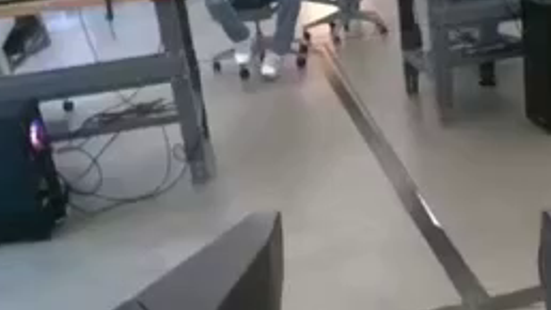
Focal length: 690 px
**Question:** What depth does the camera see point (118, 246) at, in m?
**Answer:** Maybe 2.343 m.

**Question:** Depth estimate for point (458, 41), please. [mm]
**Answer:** The depth is 2820 mm.

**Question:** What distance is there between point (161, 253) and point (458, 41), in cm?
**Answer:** Looks like 147.6 cm.

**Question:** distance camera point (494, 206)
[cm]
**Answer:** Roughly 207.4 cm from the viewpoint.

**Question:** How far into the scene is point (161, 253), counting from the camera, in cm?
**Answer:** About 225.7 cm.

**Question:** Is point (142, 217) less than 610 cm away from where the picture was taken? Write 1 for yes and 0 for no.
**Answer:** 1

